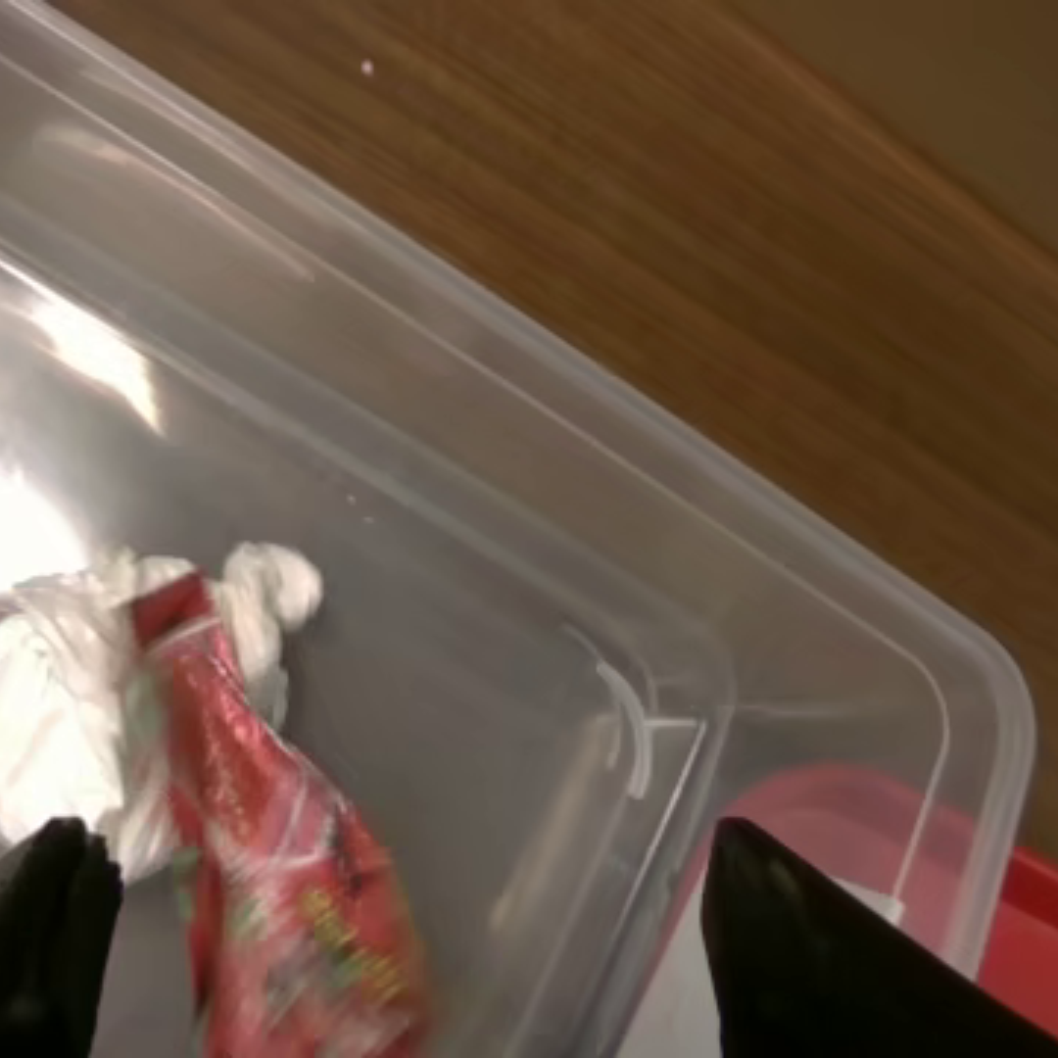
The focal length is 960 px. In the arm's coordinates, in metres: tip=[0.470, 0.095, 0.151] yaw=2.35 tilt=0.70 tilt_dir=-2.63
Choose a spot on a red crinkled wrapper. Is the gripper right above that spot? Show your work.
Red crinkled wrapper: at (277, 865)
Spot straight below the gripper: (291, 801)
Offset right in the image ≈ -0.003 m
Offset up in the image ≈ -0.013 m
Image right, in the arm's axes = (cos(yaw), sin(yaw)) = (cos(2.35), sin(2.35)) = (-0.703, 0.711)
Image up, in the arm's axes = (-sin(yaw), cos(yaw)) = (-0.711, -0.703)
Move = offset right * image right + offset up * image up = -0.003 * (-0.703, 0.711) + (-0.013) * (-0.711, -0.703) = (0.011, 0.007) m
Target = tip + move = (0.470, 0.095) + (0.011, 0.007) = (0.481, 0.102) m
Distance to move = sqrt(0.011^2 + 0.007^2) = 0.013 m
Lined up (within 0.02 m)? 0.013 < 0.02, so yes
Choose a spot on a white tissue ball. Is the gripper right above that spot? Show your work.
White tissue ball: at (72, 721)
Spot straight below the gripper: (291, 801)
Offset right in the image ≈ -0.047 m
Offset up in the image ≈ 0.016 m
Image right, in the arm's axes = (cos(yaw), sin(yaw)) = (cos(2.35), sin(2.35)) = (-0.703, 0.711)
Image up, in the arm's axes = (-sin(yaw), cos(yaw)) = (-0.711, -0.703)
Move = offset right * image right + offset up * image up = -0.047 * (-0.703, 0.711) + 0.016 * (-0.711, -0.703) = (0.022, -0.045) m
Target = tip + move = (0.470, 0.095) + (0.022, -0.045) = (0.492, 0.050) m
Distance to move = sqrt(0.022^2 + (-0.045)^2) = 0.050 m
Lined up (within 0.02 m)? 0.050 >= 0.02, so no
